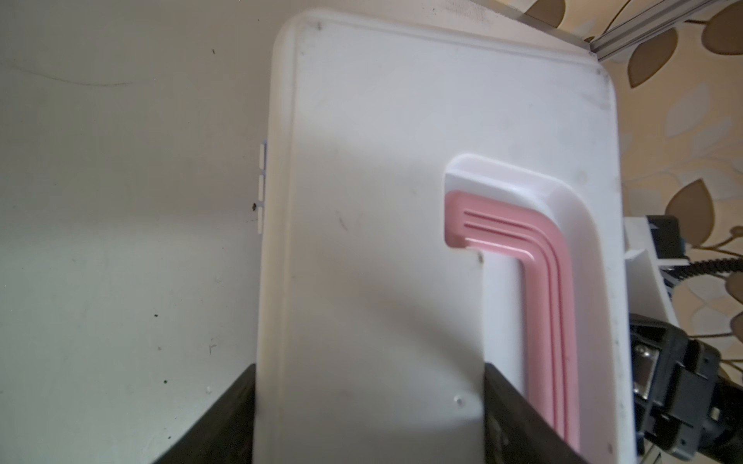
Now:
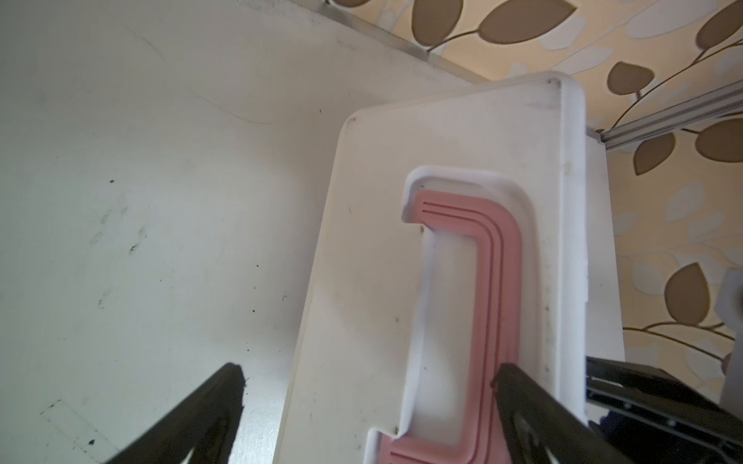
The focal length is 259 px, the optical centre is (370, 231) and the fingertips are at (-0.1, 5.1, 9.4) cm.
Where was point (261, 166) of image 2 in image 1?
[130, 159]
